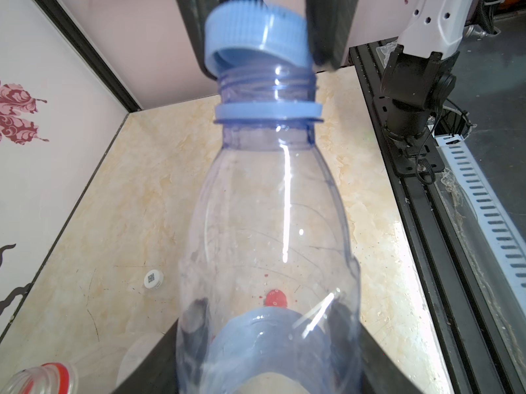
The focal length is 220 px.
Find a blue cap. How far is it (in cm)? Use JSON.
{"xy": [253, 30], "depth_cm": 5.3}
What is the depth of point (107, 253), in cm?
44.3
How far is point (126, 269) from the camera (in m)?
0.411
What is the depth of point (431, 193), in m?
0.346
